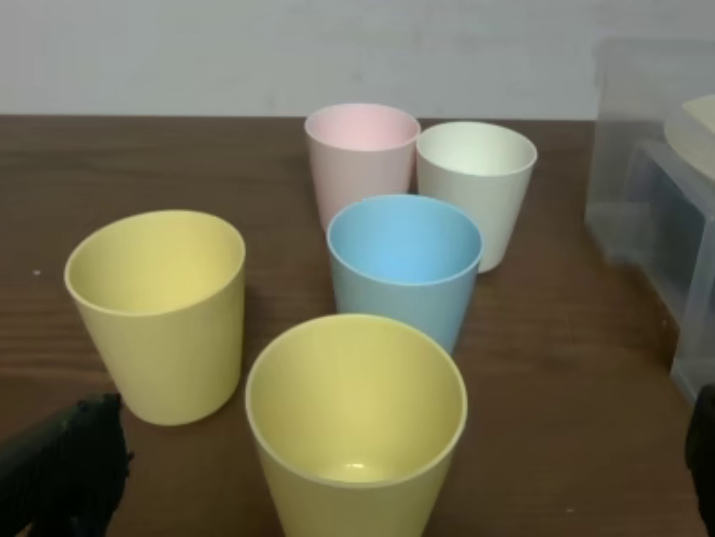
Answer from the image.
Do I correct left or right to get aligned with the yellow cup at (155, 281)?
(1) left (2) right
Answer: 1
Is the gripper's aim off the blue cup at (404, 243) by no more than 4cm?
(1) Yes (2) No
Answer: 2
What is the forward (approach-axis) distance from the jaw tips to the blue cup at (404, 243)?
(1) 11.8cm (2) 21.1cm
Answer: 2
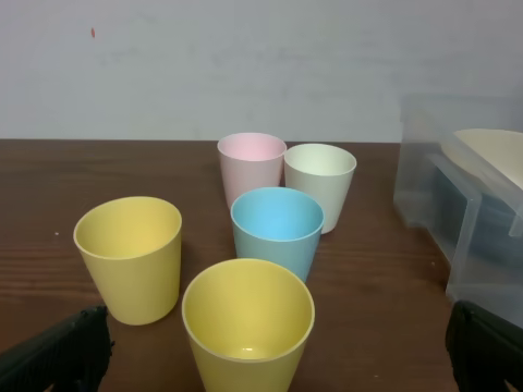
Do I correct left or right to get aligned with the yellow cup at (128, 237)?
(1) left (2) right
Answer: 1
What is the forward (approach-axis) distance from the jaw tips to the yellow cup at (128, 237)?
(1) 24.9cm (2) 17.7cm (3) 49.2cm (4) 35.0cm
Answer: 2
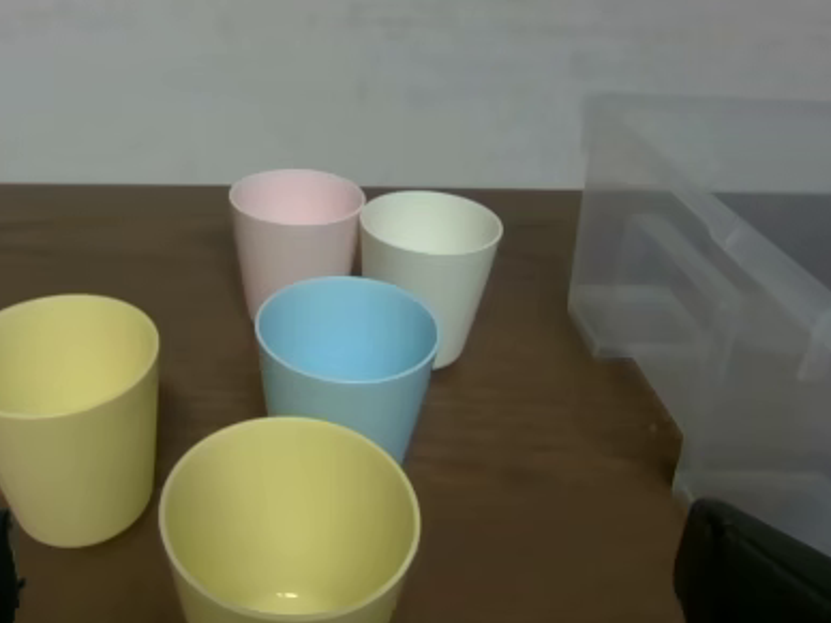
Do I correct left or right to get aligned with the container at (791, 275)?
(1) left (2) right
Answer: 2
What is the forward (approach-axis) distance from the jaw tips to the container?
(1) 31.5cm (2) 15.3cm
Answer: 2
